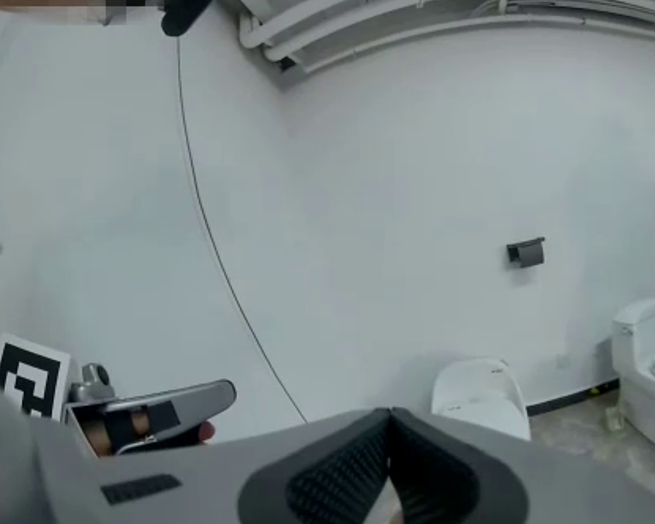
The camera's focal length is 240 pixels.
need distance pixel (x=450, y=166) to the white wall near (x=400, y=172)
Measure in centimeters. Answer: 27.3 cm
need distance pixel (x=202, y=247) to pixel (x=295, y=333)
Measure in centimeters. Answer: 50.4 cm
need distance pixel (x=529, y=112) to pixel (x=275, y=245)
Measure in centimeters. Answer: 150.2 cm
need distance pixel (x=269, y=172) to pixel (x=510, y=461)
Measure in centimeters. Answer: 129.2 cm
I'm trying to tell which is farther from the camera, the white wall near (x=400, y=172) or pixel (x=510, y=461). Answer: the white wall near (x=400, y=172)
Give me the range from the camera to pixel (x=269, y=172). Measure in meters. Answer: 1.185 m
